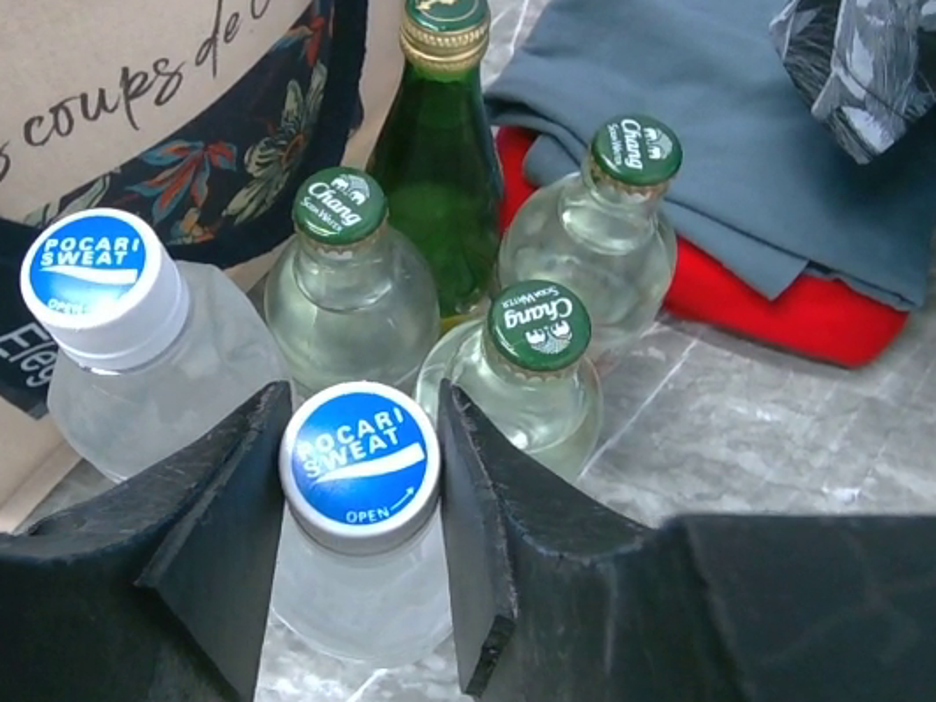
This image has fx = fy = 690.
### For the green bottle seen at column 433, row 160, what's the left/right correction for the gripper? No need to be exact.
right 0.02 m

### Fingertips: closer than 0.06 m to the bag seen at column 152, row 57?
no

### Estimate the straight-line distance from the gripper tips to the blue label seen at column 359, row 465. No need to be exact.
0.03 m

### How much left-right adjustment before the fingers are lined up with the grey cloth seen at column 651, row 29? No need to be exact.
right 0.15 m

### how far forward along the gripper's axis is the green bottle seen at column 433, row 160 relative to the finger tips
No need to be exact.
0.12 m

